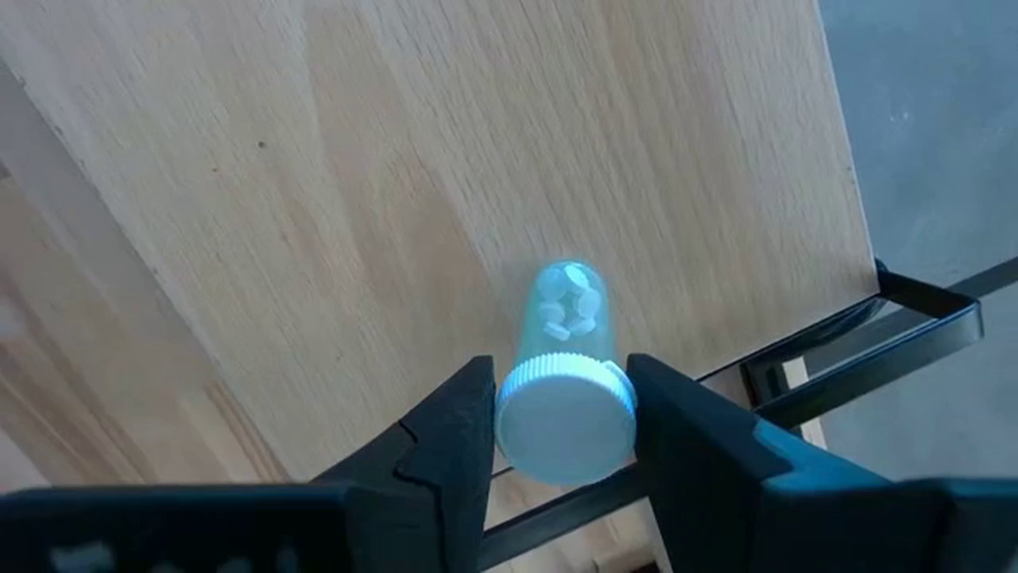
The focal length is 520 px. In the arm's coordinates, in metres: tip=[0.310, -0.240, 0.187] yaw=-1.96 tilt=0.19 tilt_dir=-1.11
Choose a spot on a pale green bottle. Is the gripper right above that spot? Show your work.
Pale green bottle: at (563, 306)
Spot straight below the gripper: (569, 374)
Gap right in the picture ≈ 0.003 m
Gap up in the picture ≈ 0.010 m
Picture right, in the arm's axes = (cos(yaw), sin(yaw)) = (cos(-1.96), sin(-1.96)) = (-0.379, -0.925)
Picture up, in the arm's axes = (-sin(yaw), cos(yaw)) = (0.925, -0.379)
Move = gap right · picture right + gap up · picture up = 0.003 · (-0.379, -0.925) + 0.010 · (0.925, -0.379) = (0.008, -0.007) m
Target = tip + move = (0.310, -0.240) + (0.008, -0.007) = (0.318, -0.247) m
Distance to move = √(0.008² + (-0.007)²) = 0.011 m
Lined up (within 0.02 m)? 0.011 < 0.02, so yes
